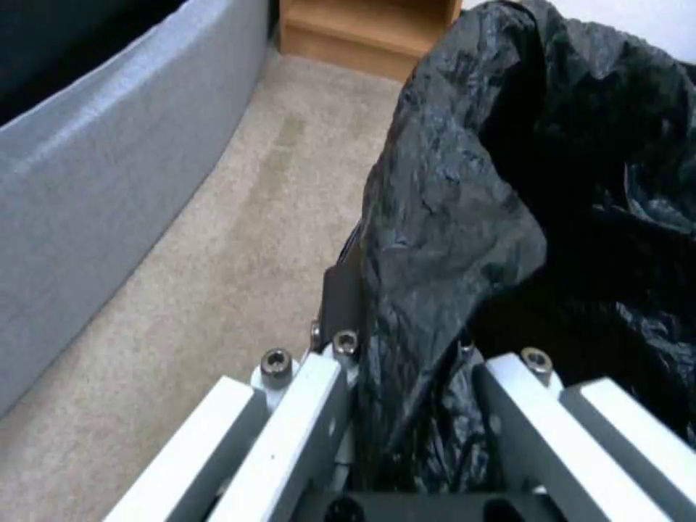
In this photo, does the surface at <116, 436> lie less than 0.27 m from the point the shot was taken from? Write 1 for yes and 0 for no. 0
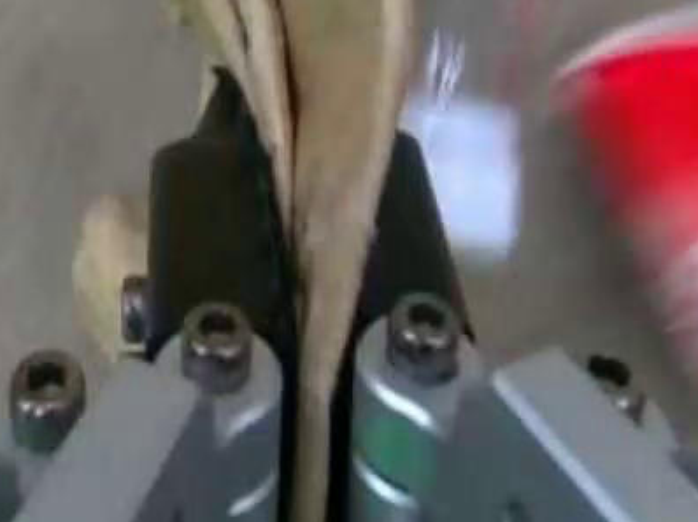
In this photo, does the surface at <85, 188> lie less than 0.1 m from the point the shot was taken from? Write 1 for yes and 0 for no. 0
